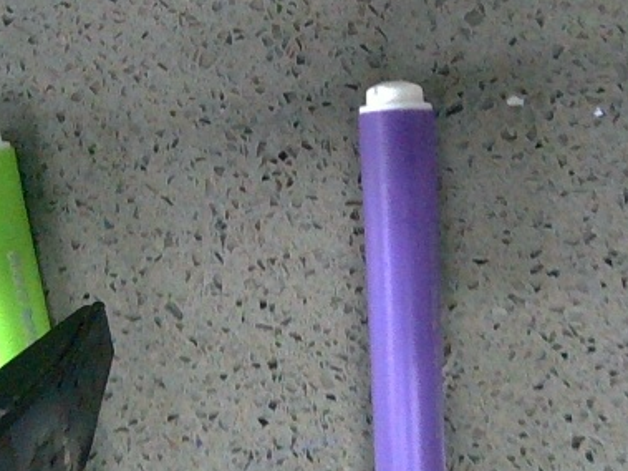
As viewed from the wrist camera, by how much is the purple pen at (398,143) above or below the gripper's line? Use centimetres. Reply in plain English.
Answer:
Go 1.2 cm up.
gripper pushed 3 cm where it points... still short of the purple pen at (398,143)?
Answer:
yes
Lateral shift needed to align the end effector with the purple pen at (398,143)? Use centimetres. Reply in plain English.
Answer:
Something like 0.9 cm right.
